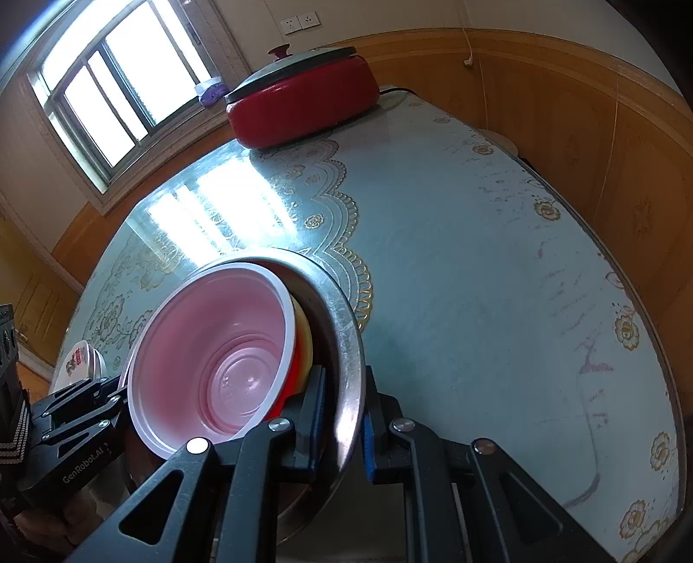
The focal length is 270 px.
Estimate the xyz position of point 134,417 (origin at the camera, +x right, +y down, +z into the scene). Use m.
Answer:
(-0.116, 0.064, 0.105)

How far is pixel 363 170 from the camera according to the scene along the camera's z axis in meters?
0.291

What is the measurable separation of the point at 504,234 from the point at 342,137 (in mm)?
322

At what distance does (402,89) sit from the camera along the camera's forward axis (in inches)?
18.90

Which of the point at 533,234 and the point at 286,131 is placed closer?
the point at 533,234

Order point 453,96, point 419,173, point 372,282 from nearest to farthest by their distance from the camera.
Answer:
1. point 372,282
2. point 419,173
3. point 453,96

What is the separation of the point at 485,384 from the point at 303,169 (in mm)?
345

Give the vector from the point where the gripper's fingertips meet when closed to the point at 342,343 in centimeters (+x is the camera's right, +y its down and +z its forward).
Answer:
(-0.1, -2.0, -2.4)

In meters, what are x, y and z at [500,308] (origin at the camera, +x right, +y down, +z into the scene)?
(0.101, 0.004, 0.149)

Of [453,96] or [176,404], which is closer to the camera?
[176,404]

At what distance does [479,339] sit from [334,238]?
0.491ft

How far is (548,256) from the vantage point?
0.154 m

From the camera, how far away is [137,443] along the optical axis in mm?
125

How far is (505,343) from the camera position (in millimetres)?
136

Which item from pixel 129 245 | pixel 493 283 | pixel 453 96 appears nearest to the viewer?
pixel 493 283

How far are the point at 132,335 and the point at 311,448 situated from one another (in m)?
0.325

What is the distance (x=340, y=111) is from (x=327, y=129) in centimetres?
4.8

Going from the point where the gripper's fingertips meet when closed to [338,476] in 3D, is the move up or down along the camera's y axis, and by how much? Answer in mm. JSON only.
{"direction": "down", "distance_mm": 23}

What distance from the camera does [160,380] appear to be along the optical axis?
0.456 feet

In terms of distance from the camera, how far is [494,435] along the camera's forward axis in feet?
0.361

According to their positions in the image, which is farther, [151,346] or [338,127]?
[338,127]

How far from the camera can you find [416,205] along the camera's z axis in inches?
8.93

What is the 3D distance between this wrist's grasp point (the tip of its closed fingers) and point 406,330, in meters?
0.055

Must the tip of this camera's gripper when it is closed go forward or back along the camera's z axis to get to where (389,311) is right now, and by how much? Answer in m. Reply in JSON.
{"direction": "forward", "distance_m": 0.046}

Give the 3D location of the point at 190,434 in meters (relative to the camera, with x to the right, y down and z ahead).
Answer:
(-0.091, 0.079, 0.129)

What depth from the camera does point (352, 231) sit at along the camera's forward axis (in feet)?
0.763

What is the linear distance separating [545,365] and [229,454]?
16.1cm
